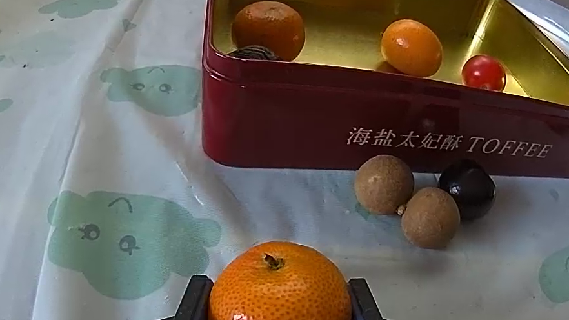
[request] The mandarin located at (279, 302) or the pale round fruit located at (382, 182), which one is longer in real life?
[reply] mandarin
[request] To bring the mandarin to the dark fruit located at (465, 180), is the motion to the right or to the left in the image?
[reply] right
[request] Across the image, toward the mandarin, which way does the pale round fruit located at (382, 182) need to go? Left or right?
[reply] left
[request] For moving the pale round fruit located at (382, 182) to the red tomato located at (483, 72), state the direction in the image: up or down.
[reply] up
[request] To sit in the horizontal centre of the image, should the red tomato located at (483, 72) move right or left?
[reply] left
[request] Is the dark fruit located at (465, 180) down or up from the red tomato located at (483, 72) as it appears in the image?
[reply] down
[request] Measured from the dark fruit located at (465, 180), is the mandarin up or down in the camera frame?
[reply] down
[request] In this wrist-camera image, is the mandarin farther from the camera than the red tomato located at (483, 72) or closer to it?
[reply] closer
